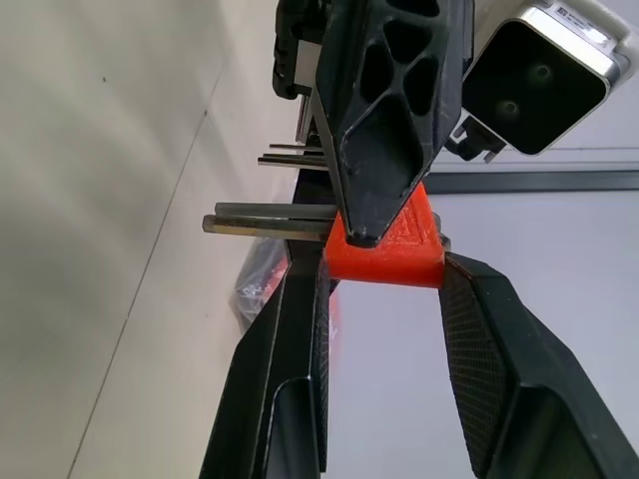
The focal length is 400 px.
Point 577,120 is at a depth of 12.4 centimetres.
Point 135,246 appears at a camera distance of 22.4 centimetres.
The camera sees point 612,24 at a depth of 11.4 centimetres.
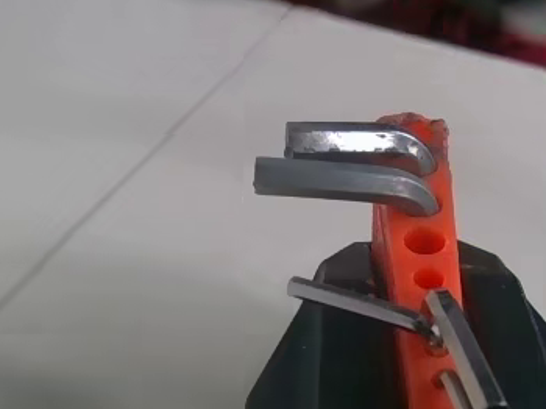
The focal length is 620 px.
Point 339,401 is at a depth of 6.1 centimetres.
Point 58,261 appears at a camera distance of 29.6 centimetres.
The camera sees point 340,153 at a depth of 7.8 centimetres.
